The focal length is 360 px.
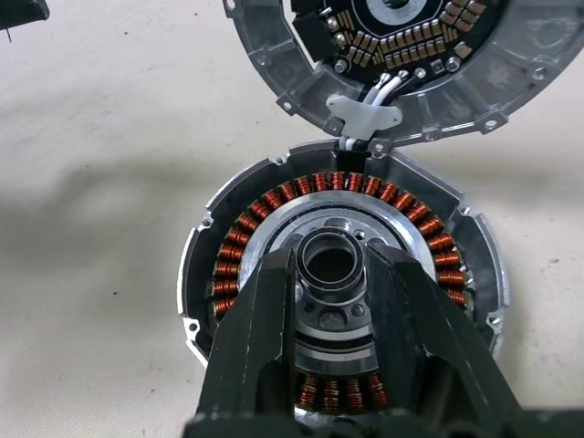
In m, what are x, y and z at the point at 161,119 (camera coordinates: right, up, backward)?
(-0.065, 0.053, -0.181)

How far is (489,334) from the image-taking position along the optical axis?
0.09 metres

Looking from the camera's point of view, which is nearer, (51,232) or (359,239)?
(359,239)

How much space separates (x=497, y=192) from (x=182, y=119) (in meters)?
0.15

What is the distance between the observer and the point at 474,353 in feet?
0.20

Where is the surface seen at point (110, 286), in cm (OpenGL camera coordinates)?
(-7.0, -2.5, -13.8)

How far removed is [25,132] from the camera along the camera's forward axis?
18.8 centimetres

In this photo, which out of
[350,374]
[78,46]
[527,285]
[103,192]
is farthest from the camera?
[78,46]

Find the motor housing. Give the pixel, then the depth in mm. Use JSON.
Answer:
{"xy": [228, 265], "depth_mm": 117}

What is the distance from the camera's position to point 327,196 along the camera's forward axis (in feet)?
0.40

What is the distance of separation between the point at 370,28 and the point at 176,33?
163mm

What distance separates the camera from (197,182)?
0.16 m

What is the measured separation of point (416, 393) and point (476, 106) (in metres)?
0.08

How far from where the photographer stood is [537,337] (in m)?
0.12

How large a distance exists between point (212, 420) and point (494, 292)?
0.276 ft

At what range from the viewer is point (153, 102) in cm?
18.8

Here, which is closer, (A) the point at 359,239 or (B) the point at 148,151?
(A) the point at 359,239

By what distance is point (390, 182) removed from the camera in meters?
0.13
